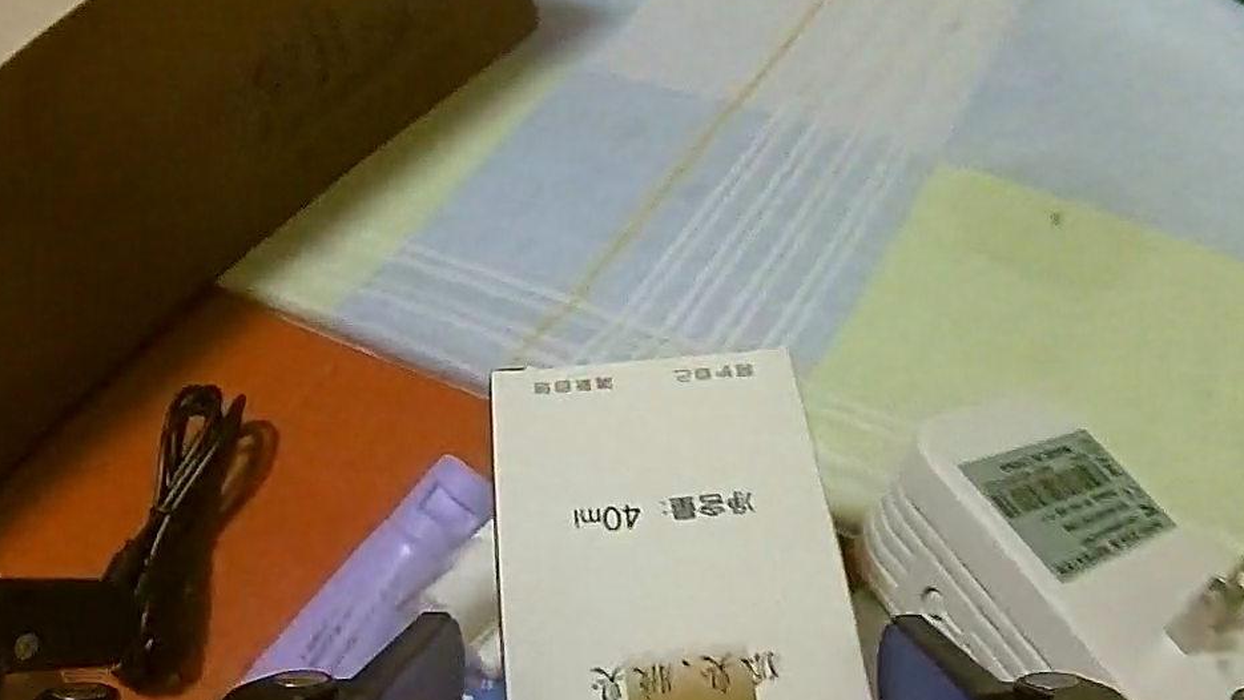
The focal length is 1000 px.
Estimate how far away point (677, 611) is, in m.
0.16
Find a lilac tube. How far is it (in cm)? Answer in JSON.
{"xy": [379, 579], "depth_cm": 22.3}
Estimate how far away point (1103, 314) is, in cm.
26.5
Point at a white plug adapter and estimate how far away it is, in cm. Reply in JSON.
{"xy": [1046, 539], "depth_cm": 17.5}
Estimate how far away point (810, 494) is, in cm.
17.2
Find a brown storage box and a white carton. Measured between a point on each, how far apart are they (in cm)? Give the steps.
Brown storage box: at (99, 139), depth ≈ 26.8 cm
White carton: at (672, 607), depth ≈ 16.0 cm
Difference across the image ≈ 21.4 cm
Depth difference = 26.8 - 16.0 = 10.8 cm
Total distance = sqrt(difference across the image^2 + depth difference^2) = sqrt(21.4^2 + 10.8^2) = 24.0 cm
